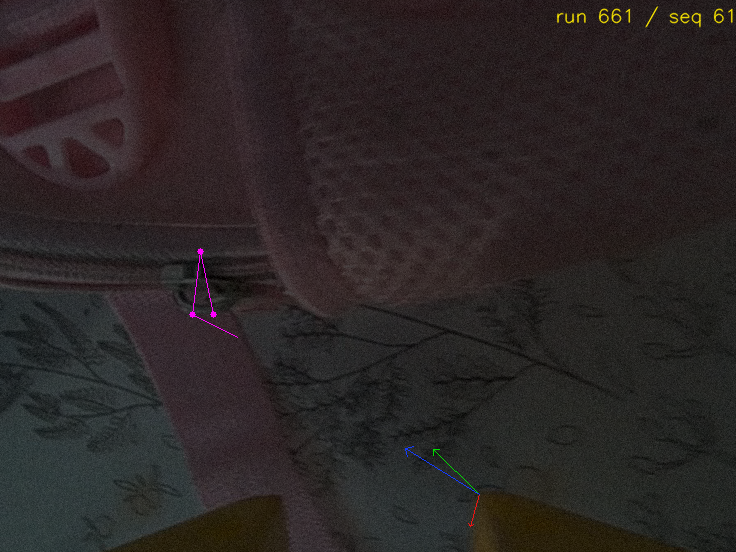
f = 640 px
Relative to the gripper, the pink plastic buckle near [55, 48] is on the left.
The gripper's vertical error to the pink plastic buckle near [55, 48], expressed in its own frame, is 63 mm up.
